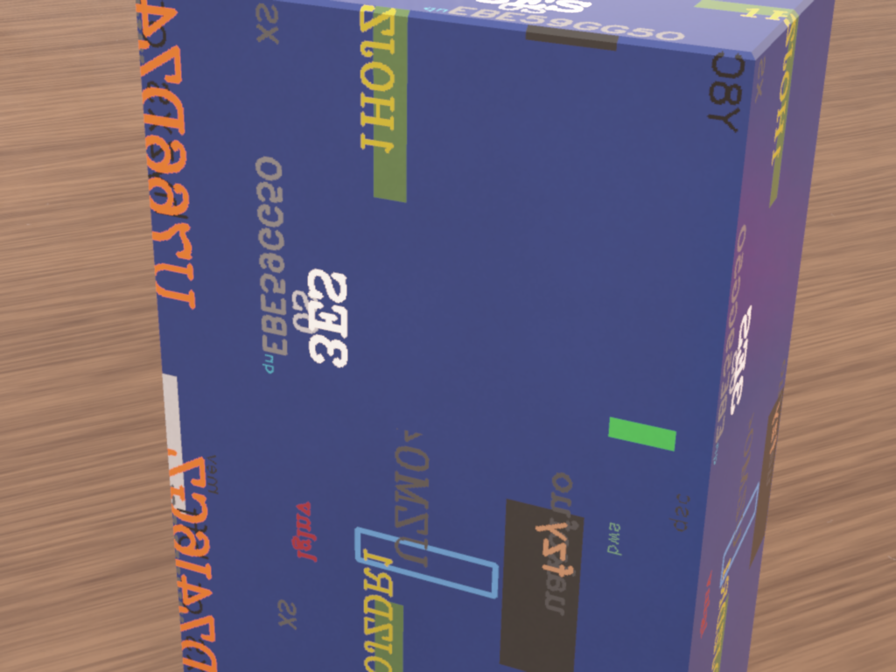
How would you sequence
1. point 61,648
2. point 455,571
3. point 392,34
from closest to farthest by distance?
point 392,34 → point 455,571 → point 61,648

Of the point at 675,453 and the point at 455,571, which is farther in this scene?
the point at 455,571

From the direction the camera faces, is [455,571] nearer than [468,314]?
No

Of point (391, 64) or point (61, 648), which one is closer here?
point (391, 64)

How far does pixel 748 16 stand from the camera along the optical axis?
8.13 inches

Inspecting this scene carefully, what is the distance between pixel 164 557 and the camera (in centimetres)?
37.4

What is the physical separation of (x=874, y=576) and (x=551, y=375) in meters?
0.187

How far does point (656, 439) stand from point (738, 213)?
0.037 meters

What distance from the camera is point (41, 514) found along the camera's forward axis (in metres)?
0.391

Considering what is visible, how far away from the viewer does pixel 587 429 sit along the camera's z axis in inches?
8.67

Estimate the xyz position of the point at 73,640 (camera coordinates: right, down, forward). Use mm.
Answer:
(-86, 70, 343)

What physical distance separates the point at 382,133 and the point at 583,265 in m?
0.035

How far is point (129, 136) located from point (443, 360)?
0.481m

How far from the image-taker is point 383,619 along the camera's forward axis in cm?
25.1

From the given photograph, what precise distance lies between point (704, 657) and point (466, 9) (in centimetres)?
11.1

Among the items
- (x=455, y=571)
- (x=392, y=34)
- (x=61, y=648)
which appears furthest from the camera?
(x=61, y=648)

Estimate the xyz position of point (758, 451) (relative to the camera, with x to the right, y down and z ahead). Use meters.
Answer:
(0.053, 0.020, 0.254)

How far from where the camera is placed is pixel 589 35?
0.645 feet

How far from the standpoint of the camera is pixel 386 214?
220mm

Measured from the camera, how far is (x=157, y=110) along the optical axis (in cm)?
22.9

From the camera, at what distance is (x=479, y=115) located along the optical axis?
207mm

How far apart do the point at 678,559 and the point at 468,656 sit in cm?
4.4

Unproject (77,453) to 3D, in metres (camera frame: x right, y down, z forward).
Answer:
(-0.104, 0.033, 0.420)
